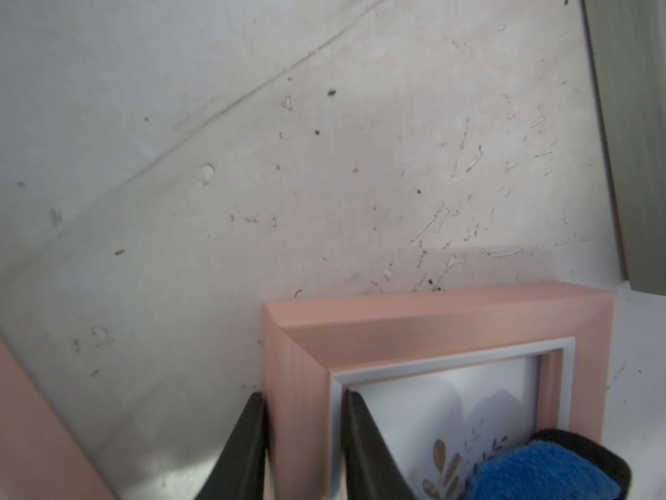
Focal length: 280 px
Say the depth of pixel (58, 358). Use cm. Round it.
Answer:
Roughly 7 centimeters
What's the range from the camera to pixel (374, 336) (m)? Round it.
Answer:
Roughly 0.09 meters
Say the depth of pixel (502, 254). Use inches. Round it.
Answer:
Roughly 5 inches
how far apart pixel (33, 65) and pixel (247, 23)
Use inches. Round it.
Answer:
Roughly 2 inches
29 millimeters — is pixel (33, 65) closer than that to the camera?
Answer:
No
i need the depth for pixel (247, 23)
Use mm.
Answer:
Roughly 82 millimeters
